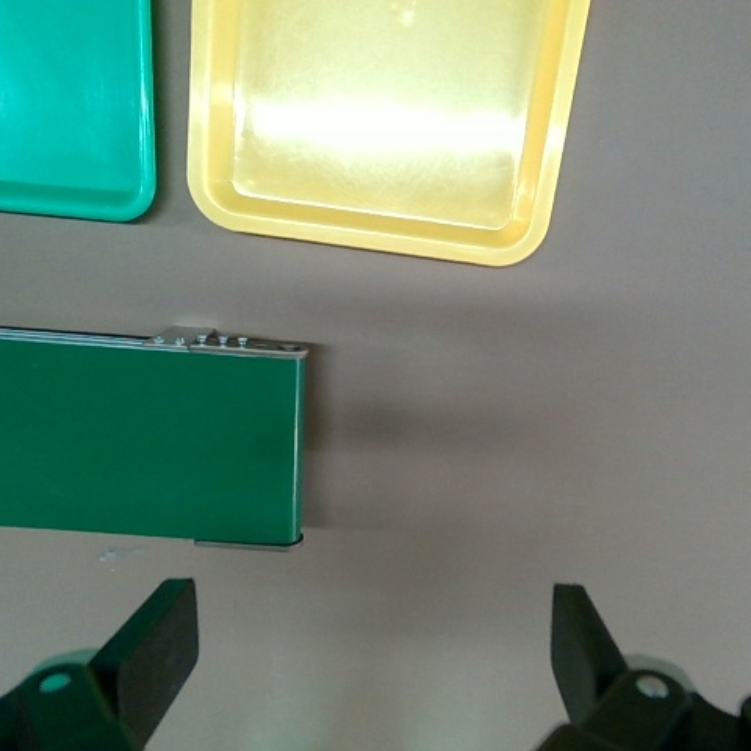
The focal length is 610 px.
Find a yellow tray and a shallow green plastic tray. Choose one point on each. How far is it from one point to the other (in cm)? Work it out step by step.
Yellow tray: pixel (396, 125), depth ≈ 45.1 cm
Shallow green plastic tray: pixel (32, 86), depth ≈ 43.9 cm
Difference across the image ≈ 26.8 cm
Depth difference = 45.1 - 43.9 = 1.2 cm
Straight-line distance = √(difference across the image² + depth difference²) = √(26.8² + 1.2²) = 26.8 cm
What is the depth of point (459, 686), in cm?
59.7
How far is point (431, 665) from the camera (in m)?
0.59
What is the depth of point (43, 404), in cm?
43.5
